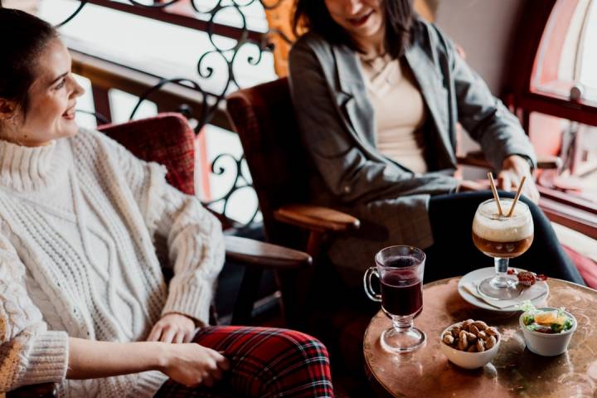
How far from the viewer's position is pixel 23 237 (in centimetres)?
153

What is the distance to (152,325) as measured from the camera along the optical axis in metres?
1.74

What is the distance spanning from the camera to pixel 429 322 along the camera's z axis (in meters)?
1.57

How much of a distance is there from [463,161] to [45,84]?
1.45 meters

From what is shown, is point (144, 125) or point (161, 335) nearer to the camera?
point (161, 335)

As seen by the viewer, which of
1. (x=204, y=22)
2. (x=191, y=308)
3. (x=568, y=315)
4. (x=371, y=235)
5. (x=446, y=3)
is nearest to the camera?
(x=568, y=315)

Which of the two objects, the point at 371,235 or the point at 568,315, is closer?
the point at 568,315

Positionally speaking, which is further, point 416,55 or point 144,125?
point 416,55

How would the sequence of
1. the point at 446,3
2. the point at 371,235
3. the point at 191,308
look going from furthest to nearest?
1. the point at 446,3
2. the point at 371,235
3. the point at 191,308

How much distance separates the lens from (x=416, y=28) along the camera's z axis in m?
2.41

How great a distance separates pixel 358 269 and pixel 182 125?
0.68 m

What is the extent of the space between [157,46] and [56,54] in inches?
113

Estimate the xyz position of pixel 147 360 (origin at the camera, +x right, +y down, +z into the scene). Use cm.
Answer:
(-32, 34, 152)

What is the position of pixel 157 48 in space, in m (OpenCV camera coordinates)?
(-0.85, -0.90, 4.33)

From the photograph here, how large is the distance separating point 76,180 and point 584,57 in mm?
1944

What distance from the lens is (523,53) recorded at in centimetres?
285

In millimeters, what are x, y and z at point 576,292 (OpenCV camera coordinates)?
(635, 213, 1643)

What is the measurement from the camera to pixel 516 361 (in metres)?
1.41

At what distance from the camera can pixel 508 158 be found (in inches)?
89.9

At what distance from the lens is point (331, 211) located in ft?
6.86

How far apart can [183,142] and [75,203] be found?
0.42m

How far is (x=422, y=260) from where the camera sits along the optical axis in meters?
1.46

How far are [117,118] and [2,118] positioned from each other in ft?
9.67
